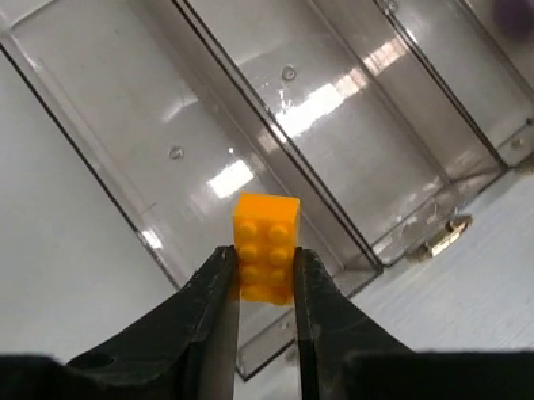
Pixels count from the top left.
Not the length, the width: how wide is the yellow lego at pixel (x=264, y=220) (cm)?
approx. 1.5 centimetres

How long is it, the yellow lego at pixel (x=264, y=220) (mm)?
approx. 28 millimetres

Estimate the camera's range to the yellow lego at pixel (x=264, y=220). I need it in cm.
approx. 13.0 centimetres

